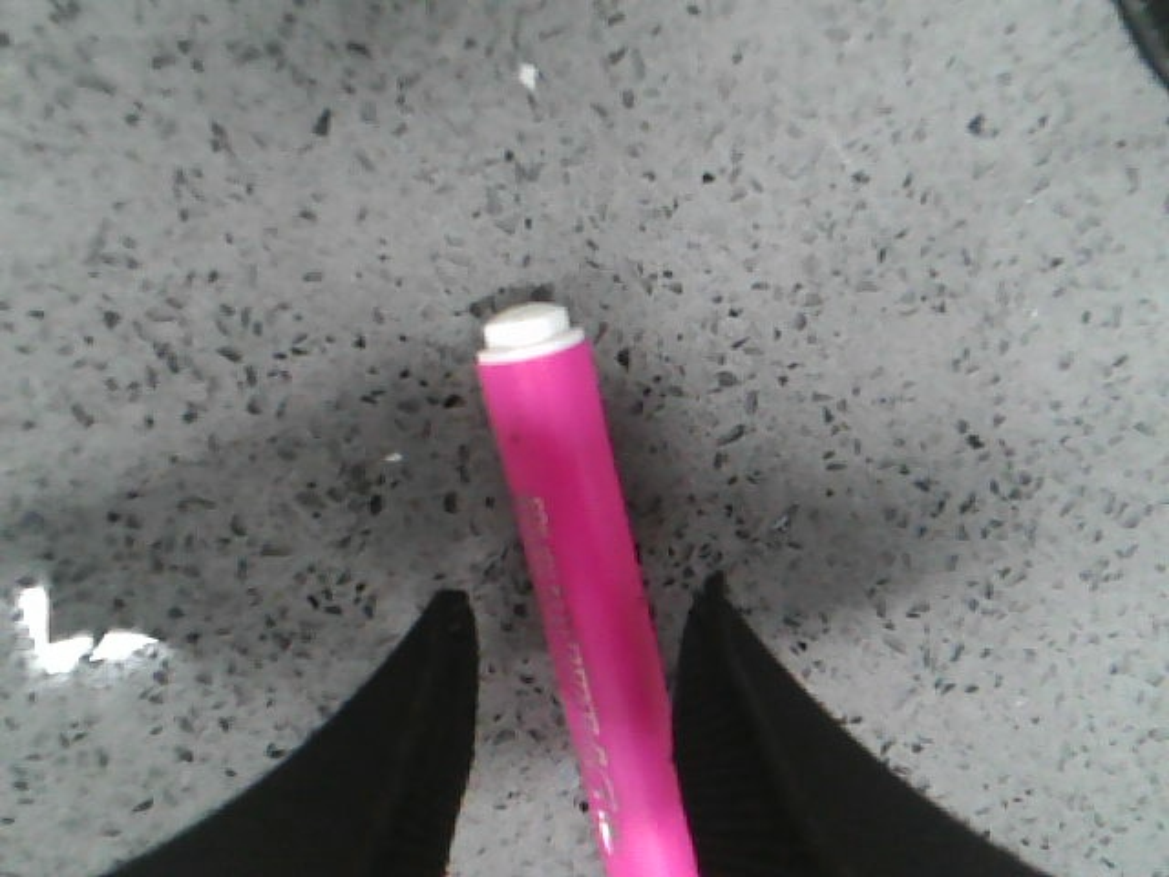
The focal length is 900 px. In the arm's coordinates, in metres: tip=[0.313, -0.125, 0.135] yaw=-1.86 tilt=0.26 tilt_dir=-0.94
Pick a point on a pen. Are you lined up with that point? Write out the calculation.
Pen: pixel (558, 530)
Spot straight below the gripper: (570, 630)
Offset right in the picture: about -0.002 m
Offset up in the picture: about 0.014 m
Picture right, in the arm's axes = (cos(yaw), sin(yaw)) = (cos(-1.86), sin(-1.86)) = (-0.285, -0.958)
Picture up, in the arm's axes = (-sin(yaw), cos(yaw)) = (0.958, -0.285)
Move = offset right * picture right + offset up * picture up = -0.002 * (-0.285, -0.958) + 0.014 * (0.958, -0.285) = (0.014, -0.002) m
New position = tip + move = (0.313, -0.125) + (0.014, -0.002) = (0.327, -0.127) m
Length of the move = sqrt(0.014^2 + (-0.002)^2) = 0.014 m
Lined up (within 0.02 m)? 0.014 < 0.02, so yes
